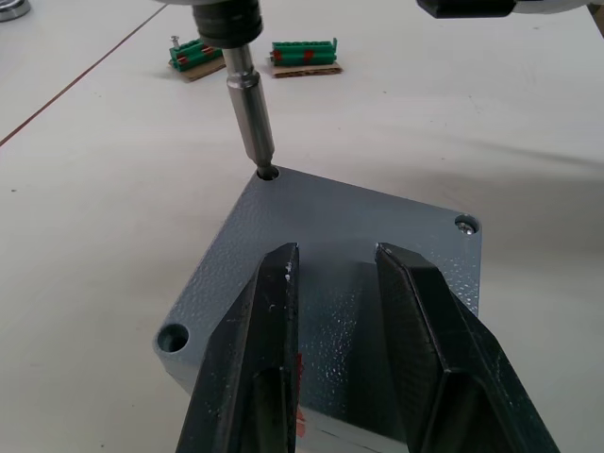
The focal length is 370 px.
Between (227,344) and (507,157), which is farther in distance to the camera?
(507,157)

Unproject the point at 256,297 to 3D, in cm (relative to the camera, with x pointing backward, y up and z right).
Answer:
(-7.1, -1.4, -0.9)

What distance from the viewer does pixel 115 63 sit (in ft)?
0.930

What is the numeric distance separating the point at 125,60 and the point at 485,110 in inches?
10.71

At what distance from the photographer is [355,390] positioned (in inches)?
3.28

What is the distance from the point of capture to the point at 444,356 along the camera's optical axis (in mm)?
60

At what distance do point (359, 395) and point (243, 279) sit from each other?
0.137ft

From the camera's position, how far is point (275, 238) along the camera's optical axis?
0.363ft

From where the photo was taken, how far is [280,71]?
0.264 m

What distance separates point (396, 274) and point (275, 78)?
0.752 feet

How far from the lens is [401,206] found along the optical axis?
12.0cm

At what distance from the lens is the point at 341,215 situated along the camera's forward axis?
116 mm

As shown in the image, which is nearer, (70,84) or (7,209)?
(7,209)

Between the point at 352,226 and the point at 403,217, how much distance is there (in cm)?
1.7

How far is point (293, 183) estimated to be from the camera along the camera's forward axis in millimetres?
124

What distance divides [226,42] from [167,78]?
8.62 inches

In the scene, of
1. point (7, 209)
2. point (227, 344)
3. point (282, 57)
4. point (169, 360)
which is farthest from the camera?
point (282, 57)

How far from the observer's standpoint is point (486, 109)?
25.6cm

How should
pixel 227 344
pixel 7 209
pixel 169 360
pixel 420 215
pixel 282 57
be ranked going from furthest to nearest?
pixel 282 57 > pixel 7 209 > pixel 420 215 > pixel 169 360 > pixel 227 344

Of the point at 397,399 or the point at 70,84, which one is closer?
the point at 397,399

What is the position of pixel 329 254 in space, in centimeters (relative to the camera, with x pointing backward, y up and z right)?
(-10.7, -0.8, 0.8)

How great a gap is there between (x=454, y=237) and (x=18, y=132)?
26.1 cm

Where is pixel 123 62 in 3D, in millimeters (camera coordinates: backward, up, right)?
(-285, 126, -140)
